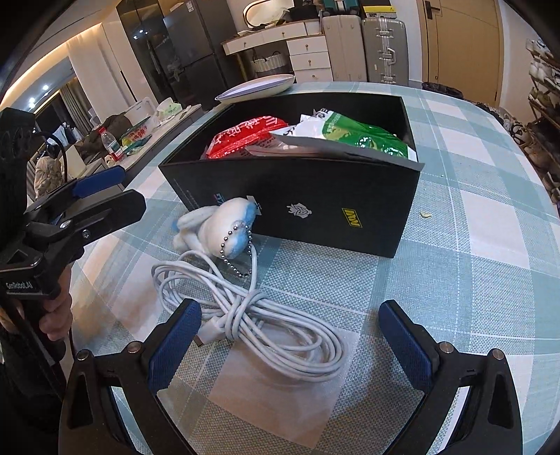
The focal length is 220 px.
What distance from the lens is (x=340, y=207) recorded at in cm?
11.6

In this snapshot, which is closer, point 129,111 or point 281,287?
point 281,287

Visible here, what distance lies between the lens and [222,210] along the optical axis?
0.396 feet

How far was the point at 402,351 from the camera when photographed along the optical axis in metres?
0.078

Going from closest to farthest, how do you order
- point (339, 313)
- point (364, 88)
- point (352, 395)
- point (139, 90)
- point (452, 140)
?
1. point (352, 395)
2. point (339, 313)
3. point (452, 140)
4. point (364, 88)
5. point (139, 90)

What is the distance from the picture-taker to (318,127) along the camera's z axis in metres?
0.087

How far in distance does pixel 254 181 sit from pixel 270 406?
13.4 cm

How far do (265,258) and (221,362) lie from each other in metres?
0.081

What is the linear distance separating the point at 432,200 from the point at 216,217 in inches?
6.85

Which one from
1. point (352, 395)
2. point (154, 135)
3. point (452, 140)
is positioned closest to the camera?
point (352, 395)

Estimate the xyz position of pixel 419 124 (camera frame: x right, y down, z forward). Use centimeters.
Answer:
(18.7, -17.1, 23.7)

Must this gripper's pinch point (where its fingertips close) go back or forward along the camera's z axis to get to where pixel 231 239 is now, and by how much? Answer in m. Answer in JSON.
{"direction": "back", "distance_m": 0.018}

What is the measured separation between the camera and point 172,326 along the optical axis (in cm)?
7.9

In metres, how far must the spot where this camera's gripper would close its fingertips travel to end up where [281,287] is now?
0.016

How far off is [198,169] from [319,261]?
10.4 centimetres

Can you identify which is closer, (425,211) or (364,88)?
(425,211)

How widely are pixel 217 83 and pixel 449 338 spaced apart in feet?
8.328

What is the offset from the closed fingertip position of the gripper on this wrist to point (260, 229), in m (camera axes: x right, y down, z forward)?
(-0.024, -0.047, 0.036)

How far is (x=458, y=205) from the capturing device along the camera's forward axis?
14.9 cm

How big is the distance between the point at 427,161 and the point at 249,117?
7.91 inches

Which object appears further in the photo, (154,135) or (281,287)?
(154,135)

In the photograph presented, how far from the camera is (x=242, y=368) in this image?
11.5 cm

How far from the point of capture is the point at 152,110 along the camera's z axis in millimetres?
982

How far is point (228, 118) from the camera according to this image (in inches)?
7.64

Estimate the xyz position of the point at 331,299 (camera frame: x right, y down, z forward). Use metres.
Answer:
(0.026, 0.036, 0.131)

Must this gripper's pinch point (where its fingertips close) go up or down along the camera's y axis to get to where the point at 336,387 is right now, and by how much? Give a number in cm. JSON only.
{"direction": "down", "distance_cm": 4.5}

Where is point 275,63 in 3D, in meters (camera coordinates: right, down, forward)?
(-0.134, -1.658, 1.472)
